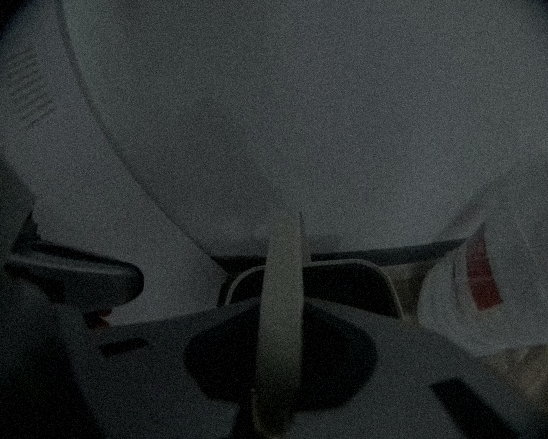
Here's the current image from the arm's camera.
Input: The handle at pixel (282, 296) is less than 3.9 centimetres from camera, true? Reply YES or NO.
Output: NO
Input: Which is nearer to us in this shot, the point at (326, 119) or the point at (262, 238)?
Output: the point at (326, 119)
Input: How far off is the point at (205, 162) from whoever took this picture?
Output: 19 centimetres
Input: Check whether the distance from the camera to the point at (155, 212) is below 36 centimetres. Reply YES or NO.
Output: YES
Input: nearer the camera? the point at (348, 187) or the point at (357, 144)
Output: the point at (357, 144)
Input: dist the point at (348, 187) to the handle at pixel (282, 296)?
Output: 18 centimetres
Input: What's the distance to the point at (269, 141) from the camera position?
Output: 16 centimetres
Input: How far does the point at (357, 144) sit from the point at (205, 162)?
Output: 20 centimetres
